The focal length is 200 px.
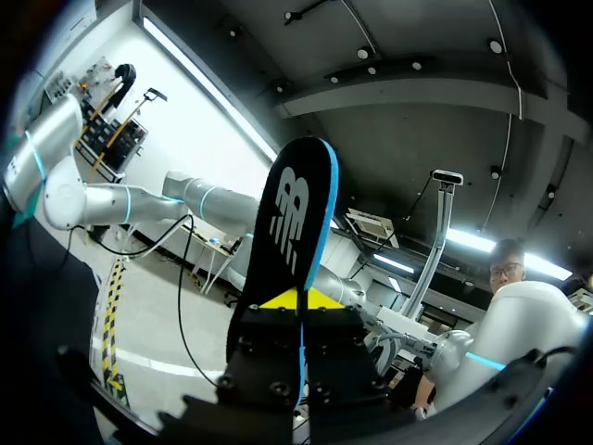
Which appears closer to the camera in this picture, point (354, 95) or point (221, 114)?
point (354, 95)

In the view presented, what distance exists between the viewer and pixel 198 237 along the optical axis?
8.007 feet

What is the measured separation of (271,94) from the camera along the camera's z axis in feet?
8.921

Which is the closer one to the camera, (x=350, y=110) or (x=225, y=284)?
(x=350, y=110)

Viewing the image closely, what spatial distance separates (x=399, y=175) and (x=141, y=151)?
4063mm

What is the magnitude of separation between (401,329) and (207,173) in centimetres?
310.2

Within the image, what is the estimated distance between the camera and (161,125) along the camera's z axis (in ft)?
6.815

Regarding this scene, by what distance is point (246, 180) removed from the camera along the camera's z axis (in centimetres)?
327.4

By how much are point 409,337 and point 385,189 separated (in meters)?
3.495

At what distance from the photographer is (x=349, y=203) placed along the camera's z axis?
4.384 meters

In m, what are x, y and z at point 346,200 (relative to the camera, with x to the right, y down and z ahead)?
(1.049, -0.398, 4.333)

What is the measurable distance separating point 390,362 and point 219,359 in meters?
1.699

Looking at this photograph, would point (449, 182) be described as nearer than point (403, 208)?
Yes

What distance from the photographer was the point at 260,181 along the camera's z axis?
11.345 feet

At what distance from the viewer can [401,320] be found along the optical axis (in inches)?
18.96

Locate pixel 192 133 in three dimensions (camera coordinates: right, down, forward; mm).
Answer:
(-1654, -1287, 2451)

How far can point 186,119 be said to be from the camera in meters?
2.320

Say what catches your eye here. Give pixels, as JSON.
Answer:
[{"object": "insole", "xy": [297, 213]}]
